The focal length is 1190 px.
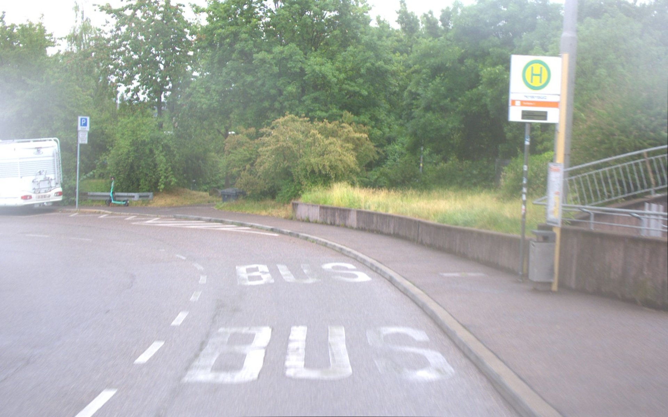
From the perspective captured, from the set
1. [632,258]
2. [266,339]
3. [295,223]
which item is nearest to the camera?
[266,339]

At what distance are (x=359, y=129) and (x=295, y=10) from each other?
6.78 metres

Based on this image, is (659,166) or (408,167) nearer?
(659,166)

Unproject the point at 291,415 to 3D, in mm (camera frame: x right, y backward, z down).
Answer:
(-280, -8321, 1467)

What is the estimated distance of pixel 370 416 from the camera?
8.24m

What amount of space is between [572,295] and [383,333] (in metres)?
4.56

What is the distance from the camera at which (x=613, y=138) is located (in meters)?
20.4

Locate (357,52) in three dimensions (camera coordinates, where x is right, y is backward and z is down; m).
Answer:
(0.97, -45.00, -5.69)

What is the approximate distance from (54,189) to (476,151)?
20.0 m

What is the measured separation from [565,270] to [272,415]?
956cm

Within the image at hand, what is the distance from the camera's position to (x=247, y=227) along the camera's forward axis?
35.7 metres

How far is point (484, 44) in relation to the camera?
167 feet

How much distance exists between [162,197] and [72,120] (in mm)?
6315

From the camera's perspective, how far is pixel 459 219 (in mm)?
25345

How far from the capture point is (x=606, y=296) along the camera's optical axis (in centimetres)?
1643

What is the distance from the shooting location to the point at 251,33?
152 feet

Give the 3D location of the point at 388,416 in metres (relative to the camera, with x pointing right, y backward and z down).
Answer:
(0.39, -8.29, 1.47)

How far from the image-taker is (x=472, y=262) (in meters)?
22.3

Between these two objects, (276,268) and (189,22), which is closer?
(276,268)

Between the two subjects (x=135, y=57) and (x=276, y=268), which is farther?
(x=135, y=57)

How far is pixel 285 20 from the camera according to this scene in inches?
1813

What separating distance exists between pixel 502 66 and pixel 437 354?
121 feet

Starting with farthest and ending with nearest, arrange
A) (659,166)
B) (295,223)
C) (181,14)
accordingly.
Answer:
(181,14) > (295,223) > (659,166)
